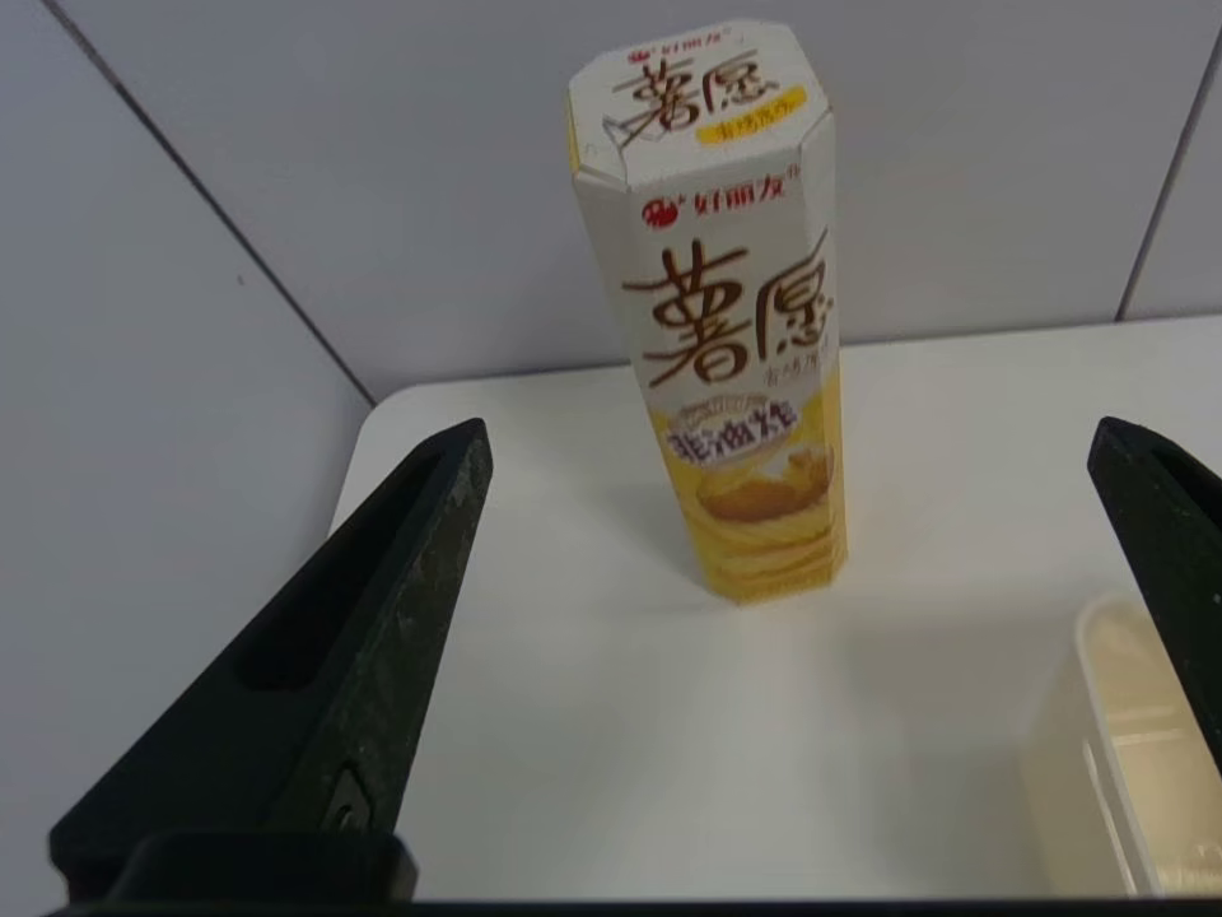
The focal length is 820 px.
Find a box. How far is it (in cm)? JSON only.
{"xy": [702, 119], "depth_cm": 18.1}
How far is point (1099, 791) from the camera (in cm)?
25.6
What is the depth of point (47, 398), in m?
0.276
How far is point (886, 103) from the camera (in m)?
0.308
